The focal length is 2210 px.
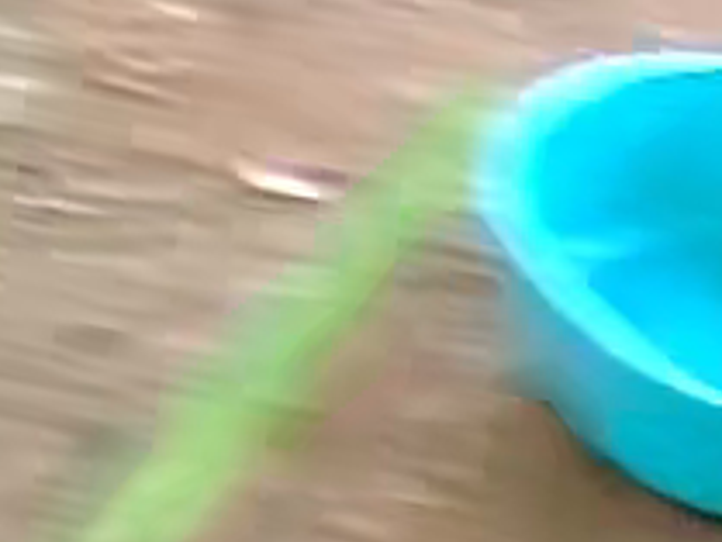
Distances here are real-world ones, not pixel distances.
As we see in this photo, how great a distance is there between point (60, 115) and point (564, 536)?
469 mm

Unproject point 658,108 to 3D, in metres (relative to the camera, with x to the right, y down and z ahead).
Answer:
(0.173, -0.095, 1.304)

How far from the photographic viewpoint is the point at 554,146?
1.29m

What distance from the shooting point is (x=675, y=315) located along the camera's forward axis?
1.22 metres

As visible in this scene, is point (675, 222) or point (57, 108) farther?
point (57, 108)

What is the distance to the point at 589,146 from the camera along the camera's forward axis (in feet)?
4.22

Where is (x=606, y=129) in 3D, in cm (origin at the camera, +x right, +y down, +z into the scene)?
(14.2, -8.2, 129.5)

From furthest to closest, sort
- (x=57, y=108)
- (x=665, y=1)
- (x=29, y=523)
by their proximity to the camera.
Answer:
(x=665, y=1)
(x=57, y=108)
(x=29, y=523)

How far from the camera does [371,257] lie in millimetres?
1251

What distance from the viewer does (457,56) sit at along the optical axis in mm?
1527

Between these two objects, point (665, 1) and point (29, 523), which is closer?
point (29, 523)

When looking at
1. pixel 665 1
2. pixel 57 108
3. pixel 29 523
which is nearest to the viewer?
pixel 29 523

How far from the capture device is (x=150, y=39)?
1.51 meters

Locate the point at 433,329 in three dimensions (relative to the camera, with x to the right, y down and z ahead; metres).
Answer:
(0.041, 0.034, 1.273)

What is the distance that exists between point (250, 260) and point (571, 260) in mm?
183

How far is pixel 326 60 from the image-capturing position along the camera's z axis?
1518 millimetres

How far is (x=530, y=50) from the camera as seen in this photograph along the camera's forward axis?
5.045ft

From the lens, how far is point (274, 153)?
4.725 ft

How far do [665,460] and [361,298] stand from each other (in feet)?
0.66

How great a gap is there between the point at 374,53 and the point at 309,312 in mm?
345

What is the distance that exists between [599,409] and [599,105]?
0.748 feet

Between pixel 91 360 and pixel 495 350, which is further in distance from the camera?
pixel 495 350

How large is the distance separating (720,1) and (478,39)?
186 mm
